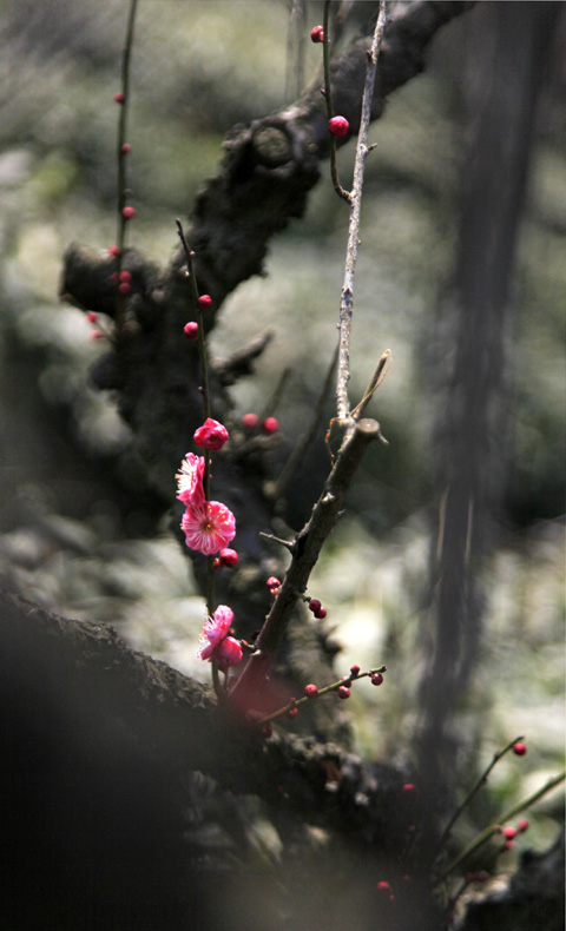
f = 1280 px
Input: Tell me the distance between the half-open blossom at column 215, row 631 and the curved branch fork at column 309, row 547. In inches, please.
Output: They're about 2.5 in apart.
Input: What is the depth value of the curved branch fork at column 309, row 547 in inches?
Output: I'd estimate 21.6 in.
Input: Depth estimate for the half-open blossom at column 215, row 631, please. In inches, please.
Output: It's roughly 22.6 in from the lens.
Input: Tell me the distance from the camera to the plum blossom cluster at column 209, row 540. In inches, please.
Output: Maybe 22.6 in.
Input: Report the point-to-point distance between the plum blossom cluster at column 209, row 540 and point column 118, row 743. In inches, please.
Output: Looks like 3.9 in.
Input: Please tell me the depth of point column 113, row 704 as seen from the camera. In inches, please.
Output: 22.4 in or so.
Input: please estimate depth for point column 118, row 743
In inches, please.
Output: Depth: 22.4 in.
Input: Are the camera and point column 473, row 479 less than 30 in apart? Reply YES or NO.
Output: YES
